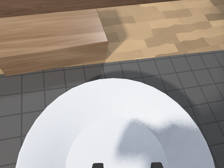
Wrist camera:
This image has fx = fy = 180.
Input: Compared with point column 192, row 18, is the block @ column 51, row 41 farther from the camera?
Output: no
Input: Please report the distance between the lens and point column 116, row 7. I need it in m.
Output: 0.298 m.
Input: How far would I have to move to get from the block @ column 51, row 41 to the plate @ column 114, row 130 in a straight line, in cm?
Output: Just about 12.1 cm.
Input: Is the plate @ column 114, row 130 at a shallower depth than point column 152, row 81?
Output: yes
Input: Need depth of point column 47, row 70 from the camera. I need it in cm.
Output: About 22.6 cm from the camera.
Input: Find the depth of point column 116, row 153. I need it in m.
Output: Depth: 0.186 m.
